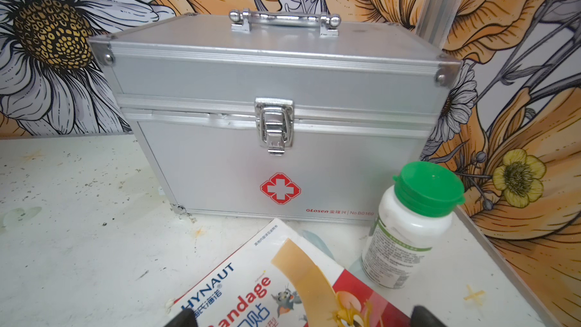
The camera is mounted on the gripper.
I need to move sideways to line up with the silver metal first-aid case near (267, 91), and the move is 1.1 inches to the left.
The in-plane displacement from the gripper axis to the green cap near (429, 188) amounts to 3.2 inches to the right and 1.1 inches up.
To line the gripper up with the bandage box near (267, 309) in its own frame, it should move 1.0 inches to the left and 1.7 inches down.
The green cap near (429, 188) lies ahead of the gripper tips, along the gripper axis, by 2.5 inches.
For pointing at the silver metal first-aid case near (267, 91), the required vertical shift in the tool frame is up.
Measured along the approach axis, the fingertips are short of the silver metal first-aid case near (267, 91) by 4.3 inches.
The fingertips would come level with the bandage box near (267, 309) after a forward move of 1.4 inches.
